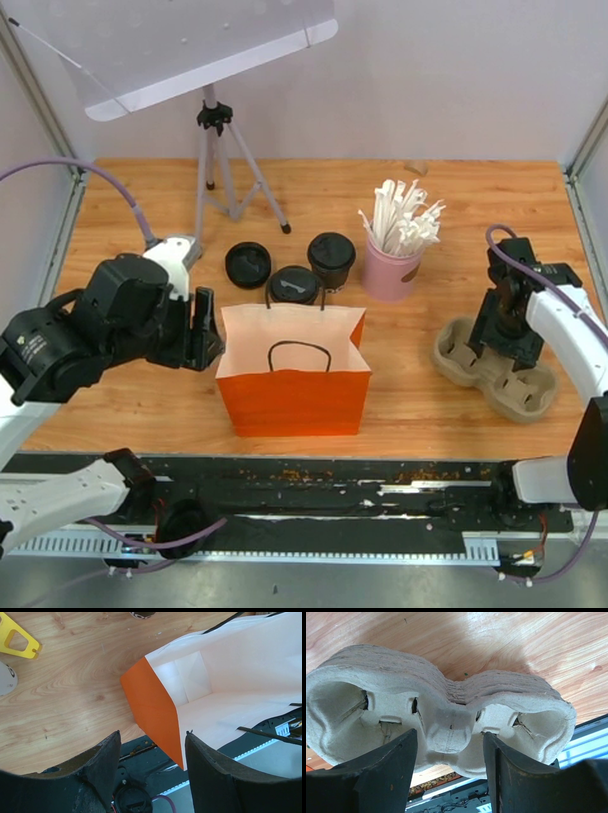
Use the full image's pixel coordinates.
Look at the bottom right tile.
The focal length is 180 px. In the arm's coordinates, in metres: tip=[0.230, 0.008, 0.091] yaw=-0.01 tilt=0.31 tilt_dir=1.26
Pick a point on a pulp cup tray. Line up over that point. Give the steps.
Pulp cup tray: pixel (385, 675)
Where the gripper would land: (449, 733)
Offset right in the image ≈ -0.038 m
Offset up in the image ≈ 0.056 m
Image right, in the arm's axes = (cos(yaw), sin(yaw)) = (cos(-0.01), sin(-0.01)) = (1.000, -0.010)
Image up, in the arm's axes = (-sin(yaw), cos(yaw)) = (0.010, 1.000)
Move = offset right × image right + offset up × image up = -0.038 × (1.000, -0.010) + 0.056 × (0.010, 1.000) = (-0.037, 0.056) m
Target = tip + move = (0.230, 0.008) + (-0.037, 0.056) = (0.193, 0.064) m
Distance to move = √((-0.037)² + 0.056²) = 0.067 m
Lined up already (within 0.02 m)? 0.067 ≥ 0.02, so no
